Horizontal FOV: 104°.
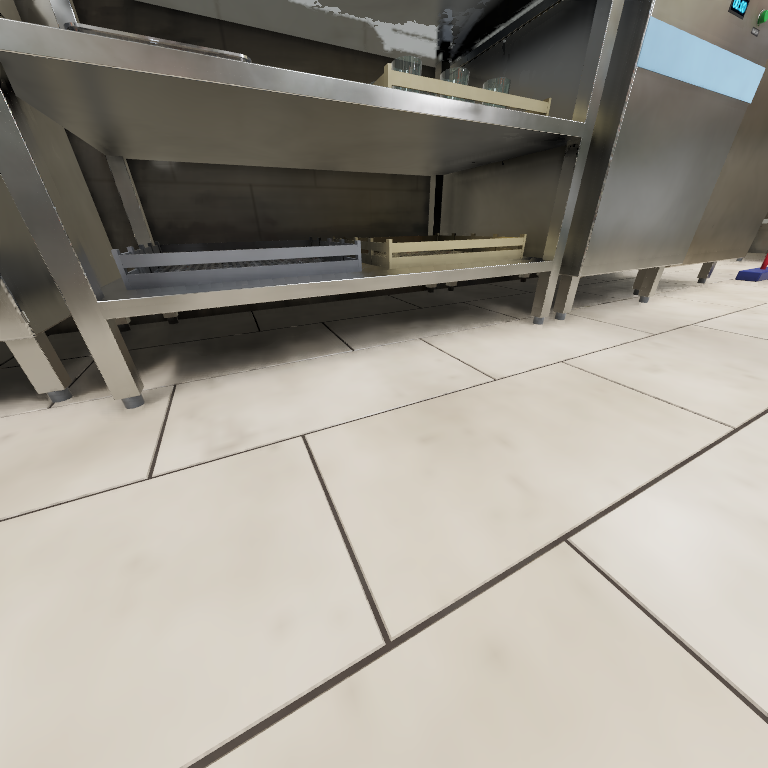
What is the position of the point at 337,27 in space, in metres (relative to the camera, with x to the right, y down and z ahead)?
(-0.142, -1.090, 0.917)

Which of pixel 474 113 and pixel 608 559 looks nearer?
pixel 608 559

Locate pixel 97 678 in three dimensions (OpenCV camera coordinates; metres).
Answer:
(-0.217, 0.223, 0.227)

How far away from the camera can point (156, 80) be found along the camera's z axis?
430 mm

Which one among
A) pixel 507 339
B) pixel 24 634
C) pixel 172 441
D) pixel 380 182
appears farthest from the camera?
pixel 380 182

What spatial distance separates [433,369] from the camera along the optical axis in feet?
2.31

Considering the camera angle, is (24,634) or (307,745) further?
(24,634)

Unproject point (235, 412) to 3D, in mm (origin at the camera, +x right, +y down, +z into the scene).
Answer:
(-274, 53, 553)

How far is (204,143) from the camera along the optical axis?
2.454 ft

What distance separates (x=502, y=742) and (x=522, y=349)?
0.75 meters

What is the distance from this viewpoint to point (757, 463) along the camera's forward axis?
16.31 inches

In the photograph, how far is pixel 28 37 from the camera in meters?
0.36

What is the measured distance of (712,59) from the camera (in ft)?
2.60

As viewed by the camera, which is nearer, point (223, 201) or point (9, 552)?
point (9, 552)

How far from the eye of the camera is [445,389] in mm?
617

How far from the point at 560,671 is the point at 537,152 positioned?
1.25m

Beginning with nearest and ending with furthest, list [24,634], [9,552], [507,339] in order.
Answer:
[24,634]
[9,552]
[507,339]

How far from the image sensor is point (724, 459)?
422 millimetres

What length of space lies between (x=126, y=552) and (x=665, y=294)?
1.98 meters

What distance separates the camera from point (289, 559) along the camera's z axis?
30.6cm

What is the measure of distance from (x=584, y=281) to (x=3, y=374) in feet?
7.76

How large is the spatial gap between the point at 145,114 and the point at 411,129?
0.52 metres

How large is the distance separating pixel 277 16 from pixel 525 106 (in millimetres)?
761
